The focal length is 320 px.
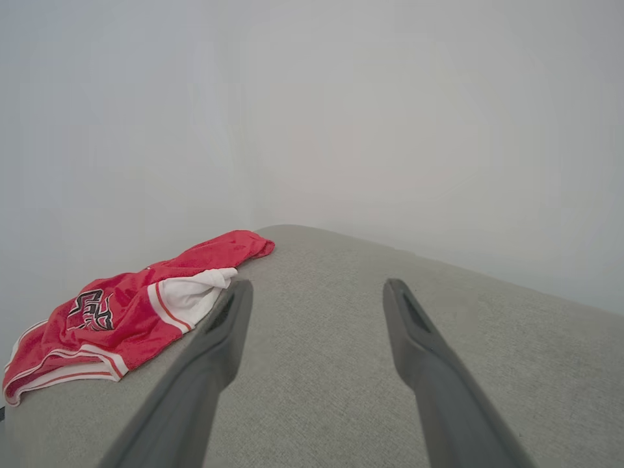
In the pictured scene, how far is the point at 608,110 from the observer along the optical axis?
374mm

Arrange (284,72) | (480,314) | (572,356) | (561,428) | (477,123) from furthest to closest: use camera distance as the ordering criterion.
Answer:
(284,72)
(477,123)
(480,314)
(572,356)
(561,428)

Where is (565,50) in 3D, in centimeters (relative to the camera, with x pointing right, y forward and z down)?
(30.6, 37.9, -22.2)

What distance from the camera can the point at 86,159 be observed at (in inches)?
29.08

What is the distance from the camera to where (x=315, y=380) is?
297 millimetres

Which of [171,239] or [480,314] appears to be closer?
[480,314]

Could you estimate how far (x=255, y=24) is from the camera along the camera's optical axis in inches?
27.24

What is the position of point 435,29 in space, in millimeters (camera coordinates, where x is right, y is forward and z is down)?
(179, 464, -297)

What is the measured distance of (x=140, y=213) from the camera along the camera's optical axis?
84.8 cm

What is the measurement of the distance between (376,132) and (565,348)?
43.3 centimetres

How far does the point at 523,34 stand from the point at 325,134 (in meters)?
0.374

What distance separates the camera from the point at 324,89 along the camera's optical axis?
2.090 feet

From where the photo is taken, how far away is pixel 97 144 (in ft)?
2.445

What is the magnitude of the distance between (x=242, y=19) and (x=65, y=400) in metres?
0.767

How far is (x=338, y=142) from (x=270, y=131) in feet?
0.708

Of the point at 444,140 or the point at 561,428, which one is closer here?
the point at 561,428

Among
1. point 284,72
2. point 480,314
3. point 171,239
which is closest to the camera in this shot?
point 480,314

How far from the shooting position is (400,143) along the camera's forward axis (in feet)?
1.873

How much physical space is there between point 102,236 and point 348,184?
627 mm

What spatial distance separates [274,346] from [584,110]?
465mm

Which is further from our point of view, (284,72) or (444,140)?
(284,72)

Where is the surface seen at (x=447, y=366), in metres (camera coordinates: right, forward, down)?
(0.031, 0.074, 0.030)

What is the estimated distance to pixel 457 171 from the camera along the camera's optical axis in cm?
52.2
